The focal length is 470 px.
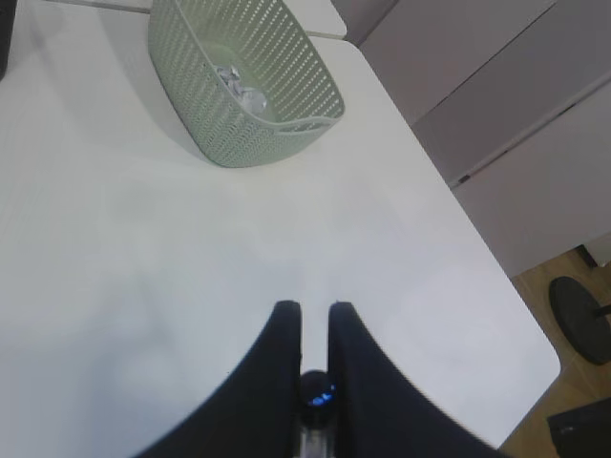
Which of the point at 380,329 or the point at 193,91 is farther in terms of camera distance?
the point at 380,329

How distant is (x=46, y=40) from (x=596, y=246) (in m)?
2.821

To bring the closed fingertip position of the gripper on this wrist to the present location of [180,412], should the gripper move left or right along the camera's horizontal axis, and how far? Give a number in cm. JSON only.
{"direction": "left", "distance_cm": 9.3}

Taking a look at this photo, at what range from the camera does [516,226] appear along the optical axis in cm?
167.3

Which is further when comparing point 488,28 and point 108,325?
point 488,28

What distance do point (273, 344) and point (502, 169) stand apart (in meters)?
1.695

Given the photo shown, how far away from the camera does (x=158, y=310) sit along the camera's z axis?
370 millimetres

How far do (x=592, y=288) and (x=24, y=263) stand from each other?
270.0 centimetres

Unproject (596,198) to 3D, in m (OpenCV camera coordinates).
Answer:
(0.906, -0.045, 1.483)

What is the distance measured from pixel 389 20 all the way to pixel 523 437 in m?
1.574

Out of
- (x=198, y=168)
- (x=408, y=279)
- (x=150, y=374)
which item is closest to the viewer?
(x=150, y=374)

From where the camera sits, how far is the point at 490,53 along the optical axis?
5.683 ft

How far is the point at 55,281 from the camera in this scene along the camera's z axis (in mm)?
339

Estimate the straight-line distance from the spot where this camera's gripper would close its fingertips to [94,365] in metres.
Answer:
0.263

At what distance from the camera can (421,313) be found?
21.17 inches

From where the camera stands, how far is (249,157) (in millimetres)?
470

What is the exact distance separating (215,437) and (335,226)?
470mm

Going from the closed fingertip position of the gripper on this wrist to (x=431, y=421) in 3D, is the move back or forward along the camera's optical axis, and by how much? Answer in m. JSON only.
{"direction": "back", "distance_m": 0.051}

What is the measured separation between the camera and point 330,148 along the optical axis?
23.74 inches

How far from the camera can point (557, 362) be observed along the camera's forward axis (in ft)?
2.095

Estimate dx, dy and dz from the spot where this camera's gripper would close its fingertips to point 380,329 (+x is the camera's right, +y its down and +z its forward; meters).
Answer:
(0.075, 0.090, 0.369)

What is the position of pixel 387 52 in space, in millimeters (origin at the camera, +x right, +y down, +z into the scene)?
(331, -658, 1937)

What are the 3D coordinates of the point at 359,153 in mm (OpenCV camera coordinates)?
(72, -81, 633)

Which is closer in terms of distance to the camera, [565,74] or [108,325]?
[108,325]

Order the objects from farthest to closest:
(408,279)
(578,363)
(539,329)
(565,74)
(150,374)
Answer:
1. (578,363)
2. (565,74)
3. (539,329)
4. (408,279)
5. (150,374)

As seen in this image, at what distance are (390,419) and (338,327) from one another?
1.28 inches

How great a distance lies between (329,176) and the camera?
57.3cm
